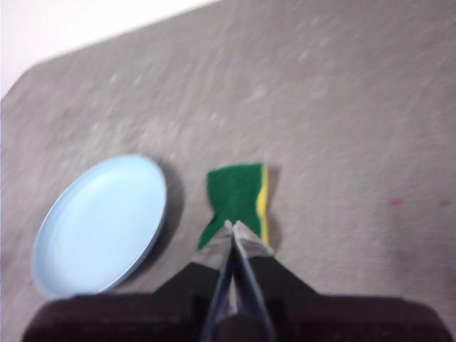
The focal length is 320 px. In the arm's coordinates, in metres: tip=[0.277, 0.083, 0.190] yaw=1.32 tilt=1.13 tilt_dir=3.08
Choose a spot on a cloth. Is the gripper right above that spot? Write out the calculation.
Cloth: pixel (238, 202)
Where the gripper would land: (312, 339)
Error right in the image ~ -0.048 m
Error up in the image ~ 0.120 m
Image right, in the arm's axes = (cos(yaw), sin(yaw)) = (cos(1.32), sin(1.32)) = (0.248, 0.969)
Image up, in the arm's axes = (-sin(yaw), cos(yaw)) = (-0.969, 0.248)
Move = error right * image right + error up * image up = -0.048 * (0.248, 0.969) + 0.120 * (-0.969, 0.248) = (-0.128, -0.017) m
Target = tip + move = (0.277, 0.083) + (-0.128, -0.017) = (0.149, 0.066) m
Distance to move = sqrt((-0.128)**2 + (-0.017)**2) = 0.129 m
Lined up (within 0.02 m)? 0.129 >= 0.02, so no
